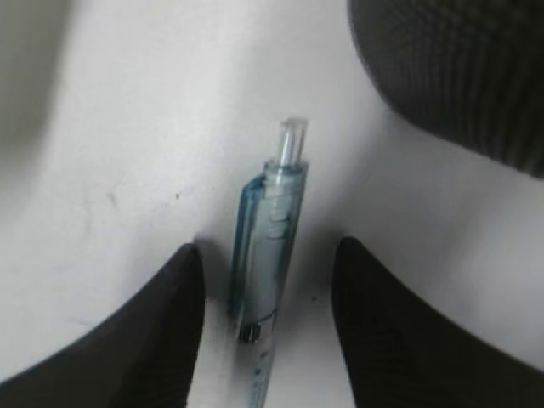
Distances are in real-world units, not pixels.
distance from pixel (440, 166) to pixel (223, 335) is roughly 0.075 metres
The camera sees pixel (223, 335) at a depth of 0.120 metres.
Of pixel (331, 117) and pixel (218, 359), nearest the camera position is pixel (331, 117).
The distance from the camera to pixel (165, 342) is 0.080 metres.
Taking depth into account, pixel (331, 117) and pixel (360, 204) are 0.024 metres apart.
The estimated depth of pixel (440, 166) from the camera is 0.103 metres.
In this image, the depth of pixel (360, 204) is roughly 0.107 metres.
